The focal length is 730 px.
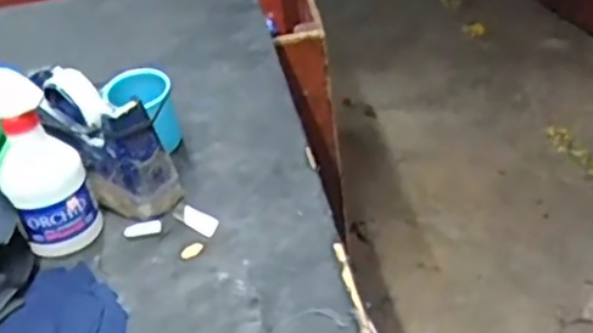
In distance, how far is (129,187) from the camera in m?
0.732

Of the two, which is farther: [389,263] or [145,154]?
[389,263]

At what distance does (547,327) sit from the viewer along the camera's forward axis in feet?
5.201

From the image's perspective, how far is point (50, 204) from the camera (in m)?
0.691

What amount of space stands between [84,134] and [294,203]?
0.222 m

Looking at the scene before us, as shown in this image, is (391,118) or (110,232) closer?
(110,232)

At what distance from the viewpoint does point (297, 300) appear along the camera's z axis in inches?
24.79

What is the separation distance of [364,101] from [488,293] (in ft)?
2.827

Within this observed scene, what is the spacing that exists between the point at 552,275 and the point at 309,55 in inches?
31.08

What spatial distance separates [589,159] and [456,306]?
74.2 cm

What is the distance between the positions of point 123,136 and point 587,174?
166.9 cm

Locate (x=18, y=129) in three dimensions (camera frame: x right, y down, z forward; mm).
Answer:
(-254, -34, 667)

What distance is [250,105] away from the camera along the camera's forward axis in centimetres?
89.5

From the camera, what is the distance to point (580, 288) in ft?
5.383

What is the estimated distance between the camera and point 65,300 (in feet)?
2.153

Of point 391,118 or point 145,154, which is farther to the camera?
point 391,118

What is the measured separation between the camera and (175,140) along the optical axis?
0.857 m

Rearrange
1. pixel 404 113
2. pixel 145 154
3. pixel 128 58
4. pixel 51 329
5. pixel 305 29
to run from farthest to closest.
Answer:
pixel 404 113 → pixel 305 29 → pixel 128 58 → pixel 145 154 → pixel 51 329

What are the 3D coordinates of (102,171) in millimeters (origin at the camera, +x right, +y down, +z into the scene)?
(-197, 6, 741)

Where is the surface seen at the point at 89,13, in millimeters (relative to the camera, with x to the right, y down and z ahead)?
(-340, -251, 1204)

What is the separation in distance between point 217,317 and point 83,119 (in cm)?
26.7

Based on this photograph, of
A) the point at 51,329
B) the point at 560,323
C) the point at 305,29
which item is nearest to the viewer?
the point at 51,329

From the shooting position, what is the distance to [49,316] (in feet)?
2.108
